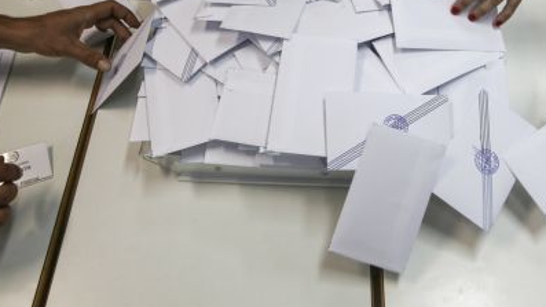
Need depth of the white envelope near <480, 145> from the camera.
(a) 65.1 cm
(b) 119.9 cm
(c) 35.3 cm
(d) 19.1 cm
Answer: a
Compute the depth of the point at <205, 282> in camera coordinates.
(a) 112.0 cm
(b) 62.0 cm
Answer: b
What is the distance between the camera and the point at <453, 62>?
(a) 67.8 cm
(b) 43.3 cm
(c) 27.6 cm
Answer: a
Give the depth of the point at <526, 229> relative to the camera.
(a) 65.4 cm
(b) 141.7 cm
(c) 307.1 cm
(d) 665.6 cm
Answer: a
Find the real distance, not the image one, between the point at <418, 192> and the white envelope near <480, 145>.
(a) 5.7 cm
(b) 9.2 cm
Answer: b
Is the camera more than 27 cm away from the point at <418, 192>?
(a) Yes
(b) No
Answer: a
